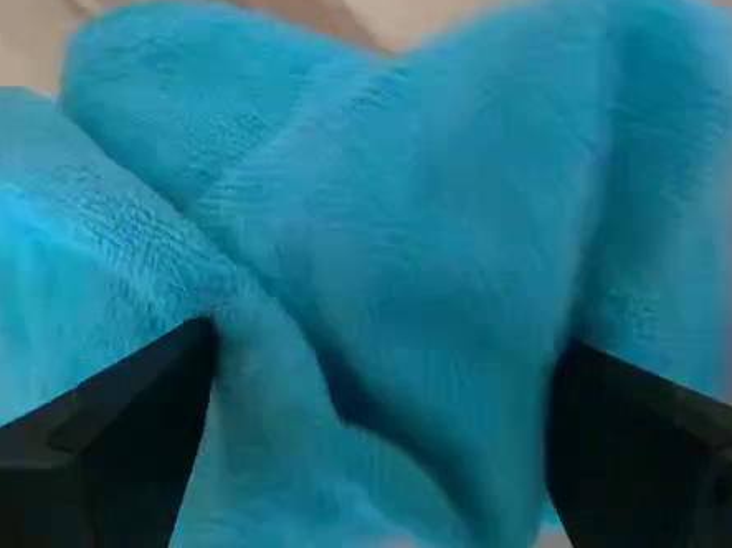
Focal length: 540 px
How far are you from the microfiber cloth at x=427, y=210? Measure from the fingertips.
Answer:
30 millimetres
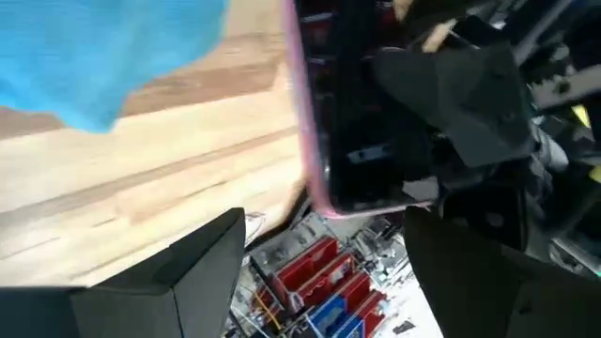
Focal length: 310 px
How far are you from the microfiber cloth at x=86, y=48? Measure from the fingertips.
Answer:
162 millimetres
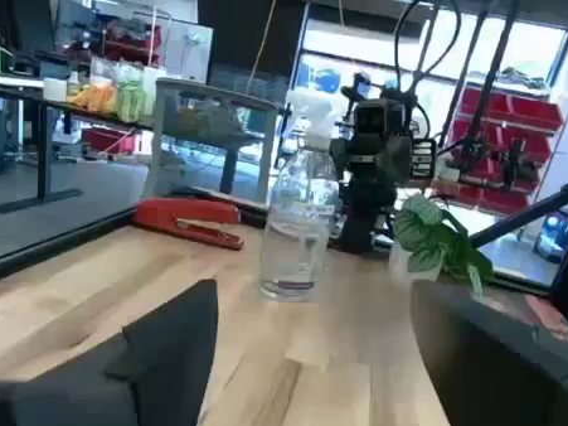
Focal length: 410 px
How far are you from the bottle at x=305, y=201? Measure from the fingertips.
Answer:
348 millimetres
